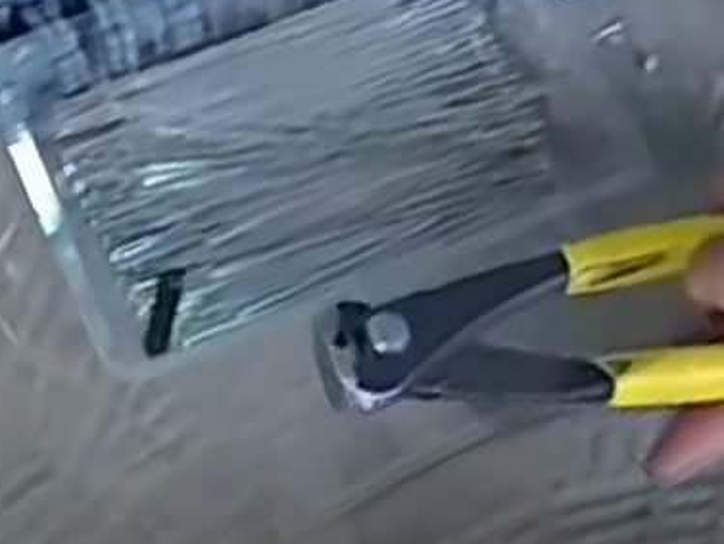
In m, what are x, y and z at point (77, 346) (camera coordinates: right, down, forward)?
(-0.073, 0.019, 0.379)

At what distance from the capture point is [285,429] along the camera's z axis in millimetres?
375

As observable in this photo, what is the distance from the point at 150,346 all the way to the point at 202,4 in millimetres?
92

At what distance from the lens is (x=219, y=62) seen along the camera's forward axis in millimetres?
403

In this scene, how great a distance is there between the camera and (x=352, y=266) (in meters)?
0.388

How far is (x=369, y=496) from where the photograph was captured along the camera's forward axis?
0.370 metres

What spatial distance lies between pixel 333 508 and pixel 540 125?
0.400 ft

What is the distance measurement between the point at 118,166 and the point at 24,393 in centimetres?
6.5

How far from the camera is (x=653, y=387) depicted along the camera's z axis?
34.3 cm

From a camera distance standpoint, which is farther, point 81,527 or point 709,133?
point 709,133

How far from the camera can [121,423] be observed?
1.226 ft

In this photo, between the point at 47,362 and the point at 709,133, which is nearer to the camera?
the point at 47,362

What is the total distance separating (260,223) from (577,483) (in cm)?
10.5

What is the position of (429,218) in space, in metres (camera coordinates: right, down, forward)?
(0.017, -0.014, 0.397)

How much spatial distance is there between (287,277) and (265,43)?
0.066 m

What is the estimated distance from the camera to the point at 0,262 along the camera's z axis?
385 millimetres

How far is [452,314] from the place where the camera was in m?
0.342

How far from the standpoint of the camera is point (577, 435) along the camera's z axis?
1.269 feet

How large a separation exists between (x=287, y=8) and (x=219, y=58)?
0.023 meters

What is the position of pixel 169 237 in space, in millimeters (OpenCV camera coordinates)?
(-50, -9, 388)
